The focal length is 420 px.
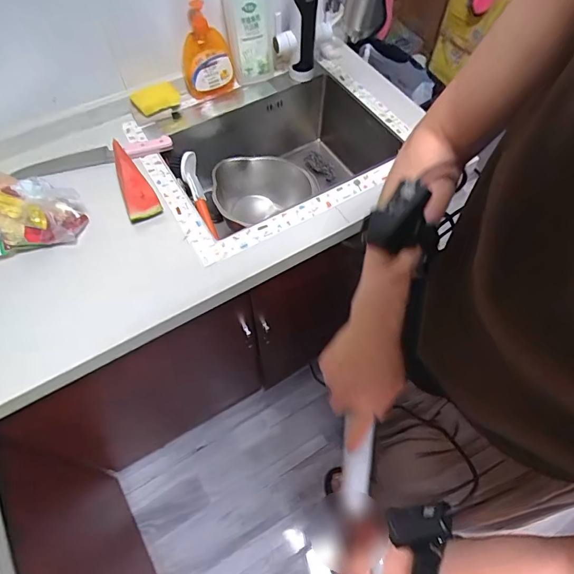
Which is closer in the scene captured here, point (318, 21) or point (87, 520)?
point (318, 21)

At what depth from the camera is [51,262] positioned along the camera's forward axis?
0.70m

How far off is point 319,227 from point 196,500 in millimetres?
932

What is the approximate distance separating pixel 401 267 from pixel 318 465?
1023 mm

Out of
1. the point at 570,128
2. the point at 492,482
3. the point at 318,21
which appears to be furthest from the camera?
the point at 318,21

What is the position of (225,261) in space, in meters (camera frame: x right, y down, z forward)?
(-0.108, -0.044, 0.731)

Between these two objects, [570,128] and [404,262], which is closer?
[570,128]

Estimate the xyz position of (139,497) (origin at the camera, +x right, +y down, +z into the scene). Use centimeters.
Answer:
(-43.0, 61.2, 121.4)

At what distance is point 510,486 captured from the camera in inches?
18.74

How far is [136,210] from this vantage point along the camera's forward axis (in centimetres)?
73.3

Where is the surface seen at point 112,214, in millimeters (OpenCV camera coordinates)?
(-318, -132, 759)

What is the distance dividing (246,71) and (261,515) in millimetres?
1172

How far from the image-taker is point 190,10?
77.7 centimetres

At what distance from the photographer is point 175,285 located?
2.268 feet

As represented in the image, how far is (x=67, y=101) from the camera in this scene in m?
1.14

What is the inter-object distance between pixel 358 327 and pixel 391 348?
0.121 ft

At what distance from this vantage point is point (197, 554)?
115.4 centimetres

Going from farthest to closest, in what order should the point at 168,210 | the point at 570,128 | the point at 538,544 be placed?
the point at 168,210, the point at 538,544, the point at 570,128

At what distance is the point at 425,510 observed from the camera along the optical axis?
0.43m

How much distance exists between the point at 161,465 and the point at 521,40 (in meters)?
1.32

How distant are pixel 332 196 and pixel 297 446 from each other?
838 mm

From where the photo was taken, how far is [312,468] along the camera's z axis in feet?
4.11

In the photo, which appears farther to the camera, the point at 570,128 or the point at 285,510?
the point at 285,510
